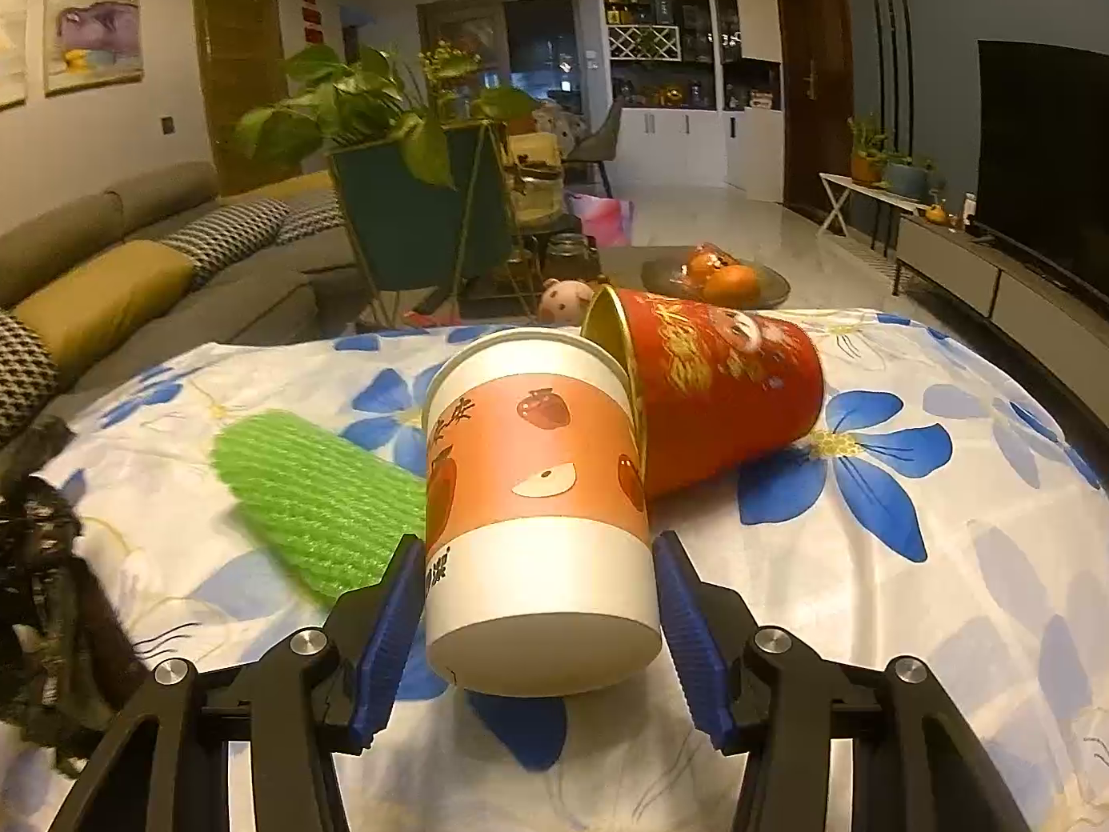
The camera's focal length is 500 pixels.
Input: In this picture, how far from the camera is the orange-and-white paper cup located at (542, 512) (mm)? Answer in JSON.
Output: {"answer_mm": 98}
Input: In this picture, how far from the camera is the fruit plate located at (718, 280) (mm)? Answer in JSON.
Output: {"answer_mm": 623}
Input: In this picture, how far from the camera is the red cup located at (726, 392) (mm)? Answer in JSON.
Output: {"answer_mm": 148}
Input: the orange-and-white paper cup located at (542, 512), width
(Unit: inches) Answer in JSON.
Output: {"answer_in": 2.0}
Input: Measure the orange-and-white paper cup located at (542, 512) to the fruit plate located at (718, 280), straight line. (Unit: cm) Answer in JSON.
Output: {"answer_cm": 61.9}
